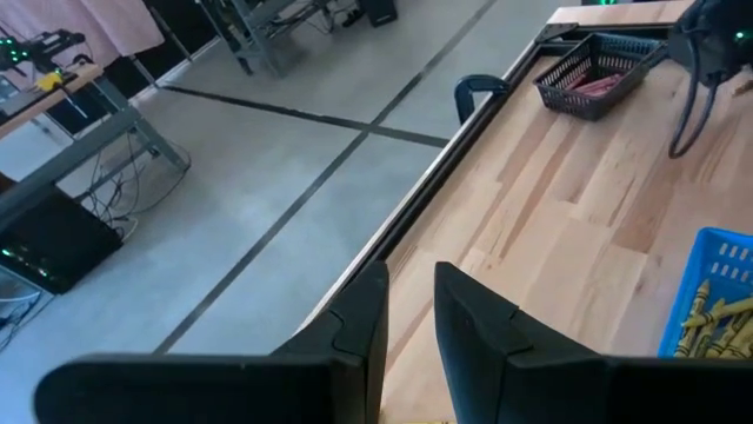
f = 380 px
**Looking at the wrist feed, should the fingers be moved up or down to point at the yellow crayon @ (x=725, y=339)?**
Down

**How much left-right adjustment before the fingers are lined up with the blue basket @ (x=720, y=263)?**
31.2 centimetres to the right

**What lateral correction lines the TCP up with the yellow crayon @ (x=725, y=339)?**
29.1 centimetres to the right

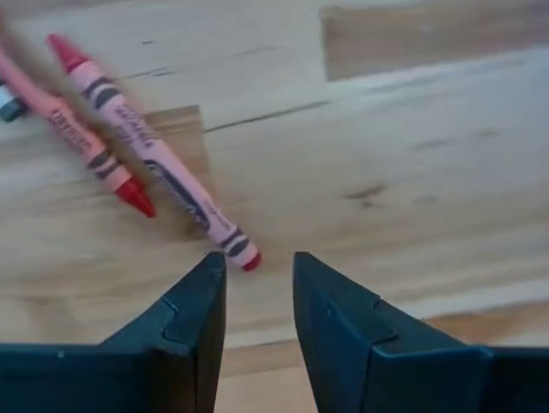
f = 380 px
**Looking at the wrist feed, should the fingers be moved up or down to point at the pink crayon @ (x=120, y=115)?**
Up

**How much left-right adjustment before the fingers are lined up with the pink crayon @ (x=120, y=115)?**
4.3 centimetres to the left

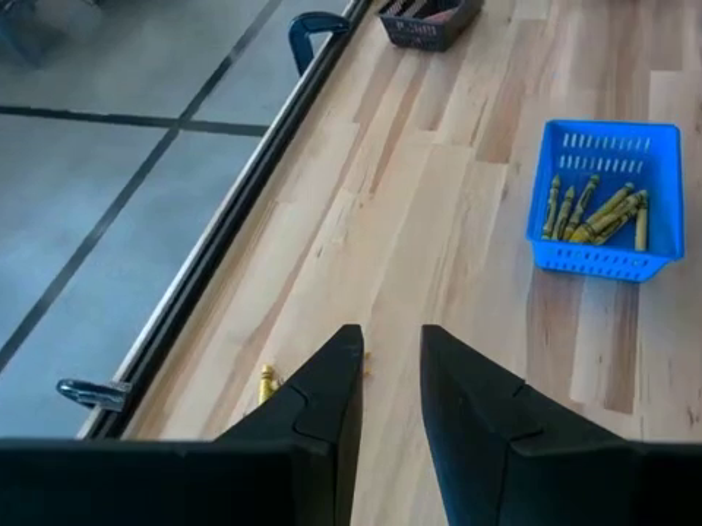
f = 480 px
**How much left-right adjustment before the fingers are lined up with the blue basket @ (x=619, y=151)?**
24.8 centimetres to the right

